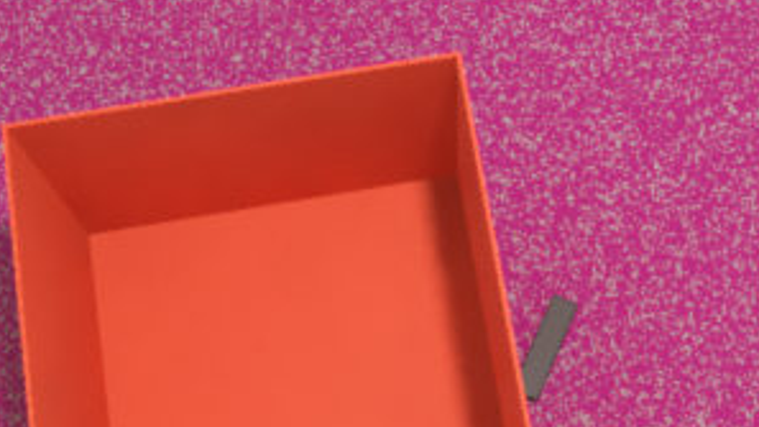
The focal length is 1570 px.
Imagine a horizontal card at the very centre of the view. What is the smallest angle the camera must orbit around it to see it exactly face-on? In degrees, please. Roughly 18°
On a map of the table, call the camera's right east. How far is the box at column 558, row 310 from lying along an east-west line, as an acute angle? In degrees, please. Roughly 65°
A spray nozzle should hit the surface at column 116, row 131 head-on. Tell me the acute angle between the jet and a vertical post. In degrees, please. Roughly 90°
